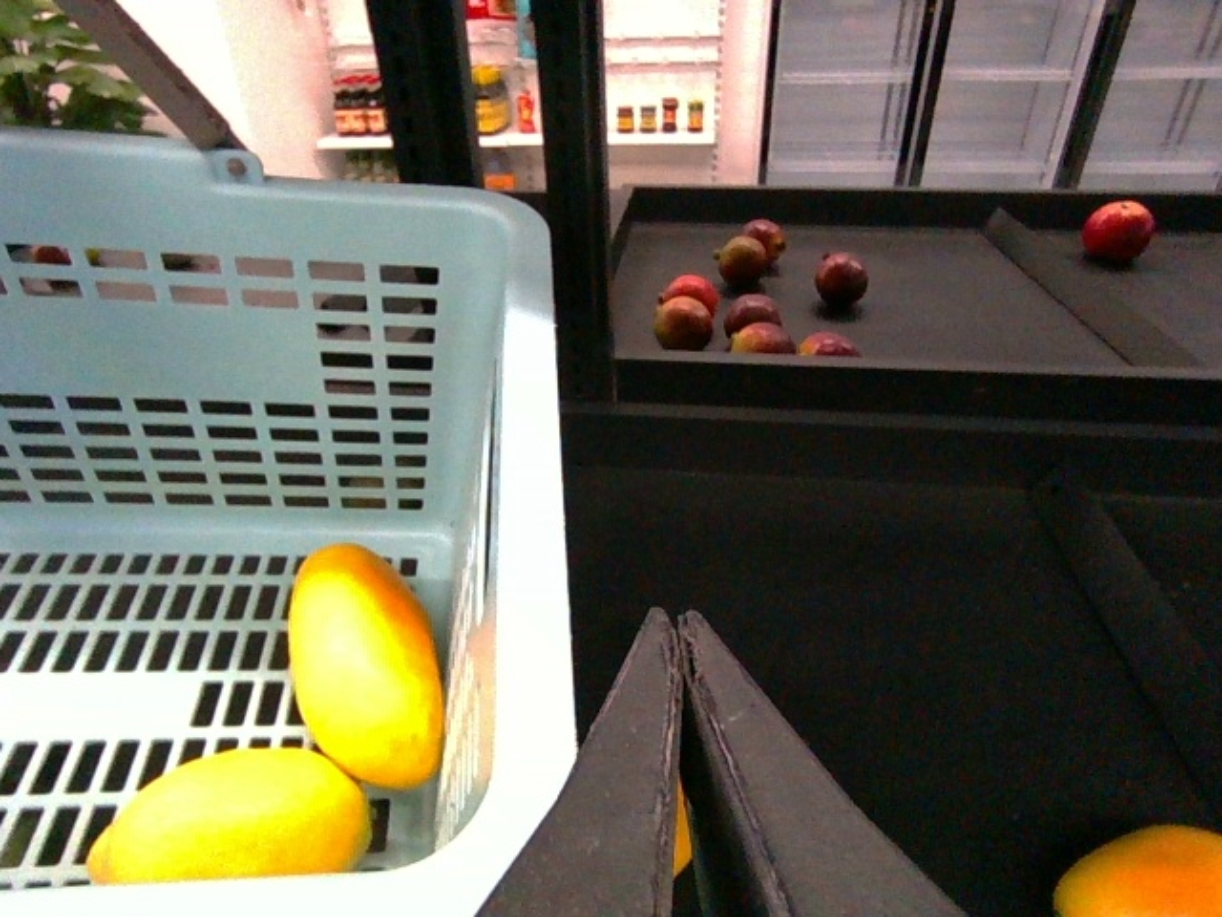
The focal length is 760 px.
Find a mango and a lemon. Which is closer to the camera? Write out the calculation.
Mango: pixel (363, 660), depth ≈ 30.8 cm
Lemon: pixel (239, 820), depth ≈ 26.5 cm
Comparison: 26.5 < 30.8
Closer to the camera: lemon
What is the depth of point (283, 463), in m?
0.396
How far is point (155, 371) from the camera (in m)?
0.353
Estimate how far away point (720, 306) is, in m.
1.159
